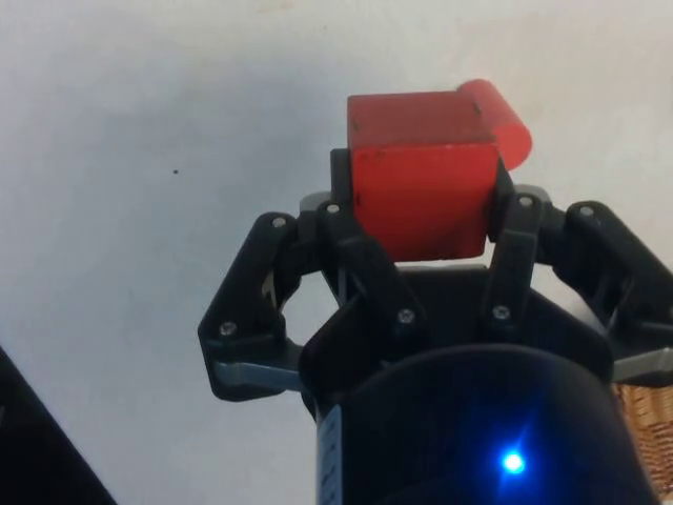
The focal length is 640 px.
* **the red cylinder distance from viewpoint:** 13.0 in
